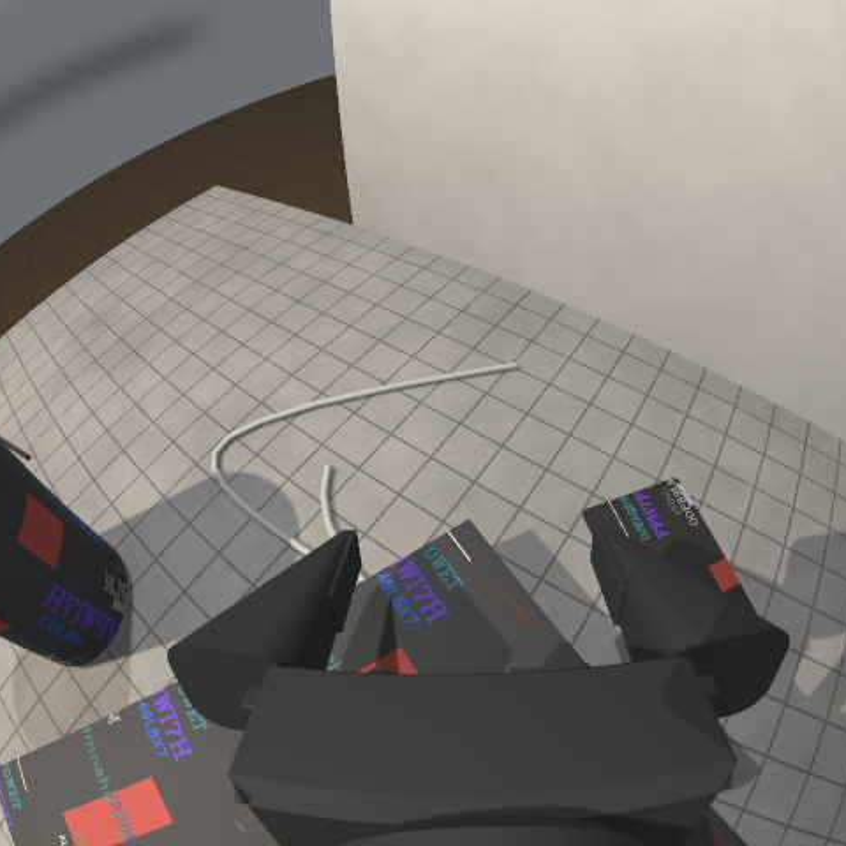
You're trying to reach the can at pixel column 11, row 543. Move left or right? Left.
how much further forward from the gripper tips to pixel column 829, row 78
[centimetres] 19.1 centimetres.
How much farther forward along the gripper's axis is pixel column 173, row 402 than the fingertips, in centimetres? 11.9 centimetres.
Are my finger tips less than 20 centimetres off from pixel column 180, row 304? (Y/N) N.
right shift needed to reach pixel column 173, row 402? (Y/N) N.
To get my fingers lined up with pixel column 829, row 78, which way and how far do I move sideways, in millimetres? 270 millimetres to the right.
